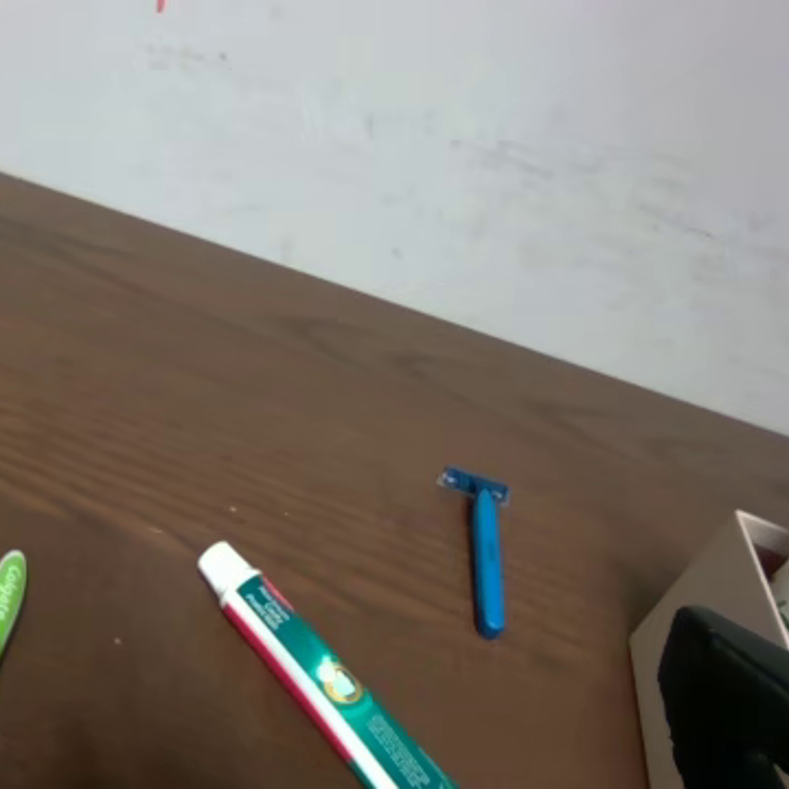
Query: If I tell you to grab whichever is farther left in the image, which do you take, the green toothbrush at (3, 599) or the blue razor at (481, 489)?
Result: the green toothbrush
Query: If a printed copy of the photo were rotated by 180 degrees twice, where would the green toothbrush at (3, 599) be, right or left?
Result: left
